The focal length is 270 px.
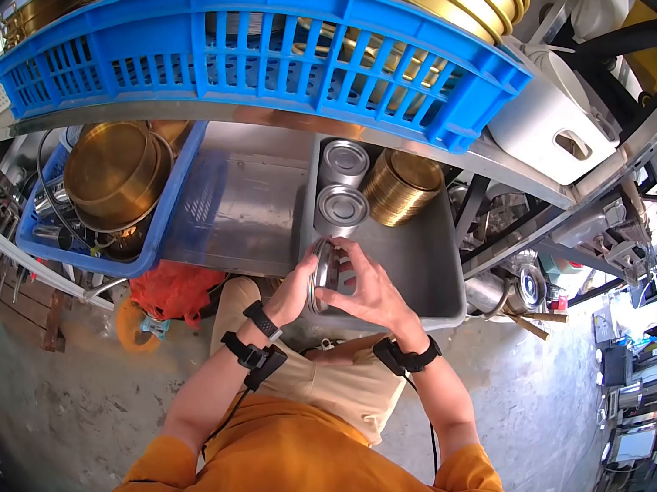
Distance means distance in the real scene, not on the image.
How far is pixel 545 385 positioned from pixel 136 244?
2.275m

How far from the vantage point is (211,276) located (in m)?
0.753

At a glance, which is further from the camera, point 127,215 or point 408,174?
point 408,174

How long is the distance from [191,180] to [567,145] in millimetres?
831

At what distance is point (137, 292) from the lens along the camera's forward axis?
0.707 metres

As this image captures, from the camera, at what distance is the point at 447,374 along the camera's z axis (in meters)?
0.336

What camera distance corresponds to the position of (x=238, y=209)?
2.163 ft

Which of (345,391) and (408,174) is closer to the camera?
(345,391)

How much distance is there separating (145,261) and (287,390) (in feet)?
1.300

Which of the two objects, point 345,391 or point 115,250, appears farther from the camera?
point 345,391

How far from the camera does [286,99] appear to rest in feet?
0.605

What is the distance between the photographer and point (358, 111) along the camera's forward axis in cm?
19.4

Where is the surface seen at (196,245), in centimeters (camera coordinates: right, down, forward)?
(-34.4, -0.1, 64.0)

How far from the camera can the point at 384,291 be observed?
36.6cm

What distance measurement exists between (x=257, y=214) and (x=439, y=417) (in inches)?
23.44

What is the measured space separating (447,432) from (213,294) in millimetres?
814

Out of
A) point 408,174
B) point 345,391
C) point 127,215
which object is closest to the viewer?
point 127,215

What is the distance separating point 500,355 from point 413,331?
1.336 meters

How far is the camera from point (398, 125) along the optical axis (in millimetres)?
201

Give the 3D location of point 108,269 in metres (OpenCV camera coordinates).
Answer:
(-0.396, 0.044, 0.358)

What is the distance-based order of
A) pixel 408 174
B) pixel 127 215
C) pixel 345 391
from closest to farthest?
pixel 127 215
pixel 345 391
pixel 408 174

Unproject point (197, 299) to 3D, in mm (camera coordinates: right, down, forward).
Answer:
(-422, 174, 775)

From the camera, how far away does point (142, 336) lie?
2.982 ft
